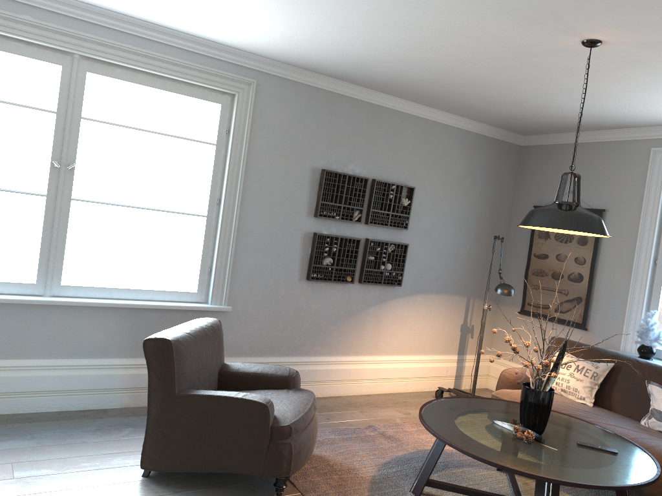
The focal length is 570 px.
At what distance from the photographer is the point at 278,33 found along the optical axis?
3.82 metres

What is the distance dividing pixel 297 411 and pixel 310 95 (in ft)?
8.74

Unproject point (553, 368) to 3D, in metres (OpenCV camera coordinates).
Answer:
(1.25, 0.70, 3.21)

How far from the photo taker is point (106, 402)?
162 inches

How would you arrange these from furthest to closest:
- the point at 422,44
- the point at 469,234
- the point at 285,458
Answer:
1. the point at 469,234
2. the point at 422,44
3. the point at 285,458

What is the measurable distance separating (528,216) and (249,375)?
1973 millimetres

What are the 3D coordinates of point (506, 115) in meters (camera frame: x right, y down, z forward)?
(1.61, -1.18, 5.25)

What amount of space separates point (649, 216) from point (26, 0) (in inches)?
198

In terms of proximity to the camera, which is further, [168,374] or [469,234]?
[469,234]

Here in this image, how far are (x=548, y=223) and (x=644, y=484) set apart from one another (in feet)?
4.45

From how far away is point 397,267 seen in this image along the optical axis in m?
5.37

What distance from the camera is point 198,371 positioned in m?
3.36

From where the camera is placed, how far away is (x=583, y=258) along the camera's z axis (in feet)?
17.7

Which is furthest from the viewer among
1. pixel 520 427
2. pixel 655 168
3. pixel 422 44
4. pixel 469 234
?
pixel 469 234

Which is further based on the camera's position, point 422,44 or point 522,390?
point 422,44

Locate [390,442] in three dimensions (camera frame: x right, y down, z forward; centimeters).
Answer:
(43, 143, 415)

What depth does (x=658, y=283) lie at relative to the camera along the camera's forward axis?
488 centimetres

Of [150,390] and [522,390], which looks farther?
[522,390]

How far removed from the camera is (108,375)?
161 inches

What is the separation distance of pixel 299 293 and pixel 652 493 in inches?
112

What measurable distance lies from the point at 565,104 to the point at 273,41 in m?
2.37

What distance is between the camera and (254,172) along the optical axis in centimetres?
457

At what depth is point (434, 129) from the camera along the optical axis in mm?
5515
